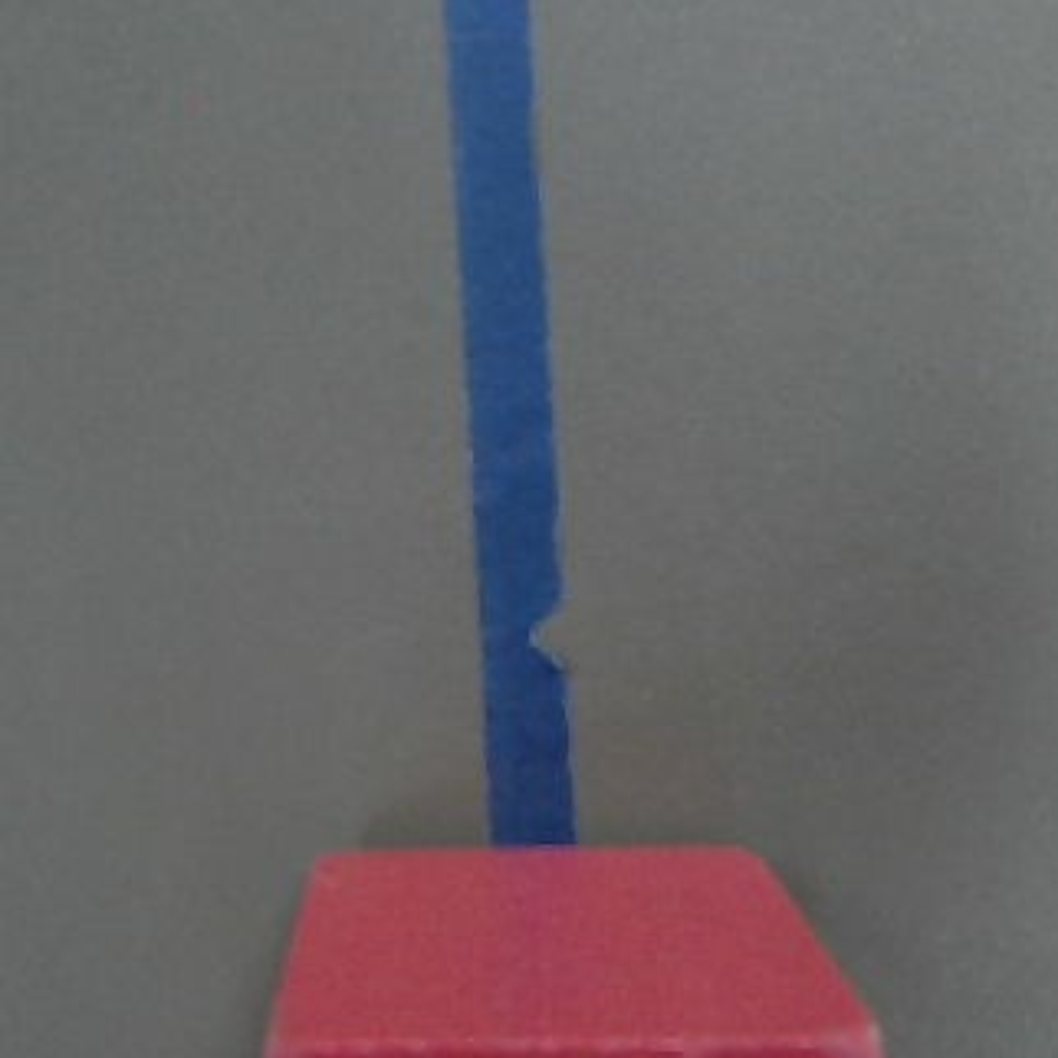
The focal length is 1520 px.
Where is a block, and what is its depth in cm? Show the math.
Location: (527, 1036)
Endpoints: (271, 1036), (875, 1036)
Size in the image = 875 - 271 = 604 px
Real size ≈ 4.8 cm
Distance from the camera = focal length × real size / size in the image = 1520 × 4.8 / 604 = 12.1 cm
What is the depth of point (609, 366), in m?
0.18
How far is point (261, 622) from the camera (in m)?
0.18
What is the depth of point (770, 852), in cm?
17.5
